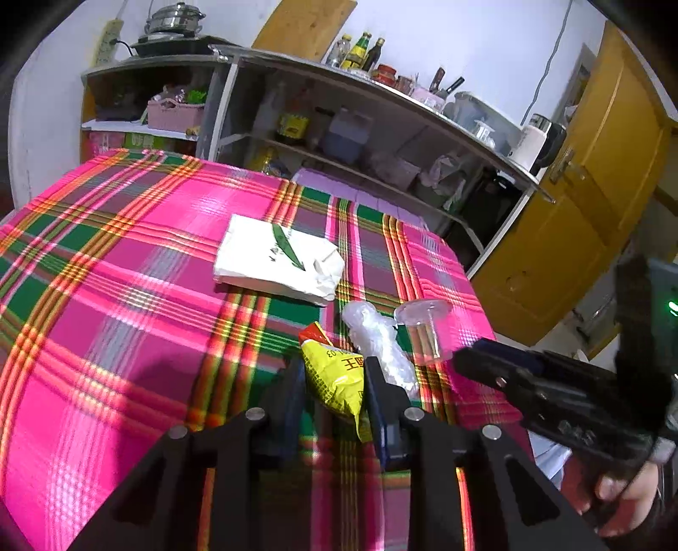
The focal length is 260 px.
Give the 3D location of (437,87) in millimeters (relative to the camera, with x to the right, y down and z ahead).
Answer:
(436, -893, 783)

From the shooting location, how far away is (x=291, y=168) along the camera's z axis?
1.006m

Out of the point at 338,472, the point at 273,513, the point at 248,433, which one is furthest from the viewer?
the point at 338,472

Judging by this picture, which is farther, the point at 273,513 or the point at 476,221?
the point at 476,221

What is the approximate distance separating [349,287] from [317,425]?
122 mm

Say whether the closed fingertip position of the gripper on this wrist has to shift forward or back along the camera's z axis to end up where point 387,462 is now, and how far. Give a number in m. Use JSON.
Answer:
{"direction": "back", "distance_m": 0.065}

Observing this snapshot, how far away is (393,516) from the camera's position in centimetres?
10.0

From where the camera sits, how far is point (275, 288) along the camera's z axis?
6.73 inches

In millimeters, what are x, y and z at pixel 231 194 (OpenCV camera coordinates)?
(-117, -114, 259)

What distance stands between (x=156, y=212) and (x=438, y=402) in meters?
0.290

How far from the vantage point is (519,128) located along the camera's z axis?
638 millimetres

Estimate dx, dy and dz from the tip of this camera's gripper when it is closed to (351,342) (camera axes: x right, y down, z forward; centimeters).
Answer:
(1.1, -0.3, 4.9)

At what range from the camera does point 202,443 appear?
6.1cm

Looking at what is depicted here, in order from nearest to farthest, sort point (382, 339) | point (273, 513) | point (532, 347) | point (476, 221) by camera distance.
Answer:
point (273, 513) → point (382, 339) → point (476, 221) → point (532, 347)

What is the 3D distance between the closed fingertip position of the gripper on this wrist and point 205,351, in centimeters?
7.4

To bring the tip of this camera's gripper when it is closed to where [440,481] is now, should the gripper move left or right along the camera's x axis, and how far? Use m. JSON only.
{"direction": "right", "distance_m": 0.026}

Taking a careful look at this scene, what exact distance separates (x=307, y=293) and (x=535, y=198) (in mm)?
1068

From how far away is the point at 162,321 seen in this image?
133 millimetres

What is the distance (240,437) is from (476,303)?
12.08 inches

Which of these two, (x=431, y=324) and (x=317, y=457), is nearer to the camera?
(x=317, y=457)

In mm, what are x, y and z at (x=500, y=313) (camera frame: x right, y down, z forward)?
(854, 90, 1159)

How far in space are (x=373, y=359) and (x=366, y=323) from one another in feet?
0.169

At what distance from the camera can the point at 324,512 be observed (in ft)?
0.312

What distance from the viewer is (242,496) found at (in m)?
0.044

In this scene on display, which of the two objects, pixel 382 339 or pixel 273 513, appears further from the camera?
pixel 382 339

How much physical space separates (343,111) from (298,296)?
0.945 m

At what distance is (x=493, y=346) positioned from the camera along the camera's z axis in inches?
6.64
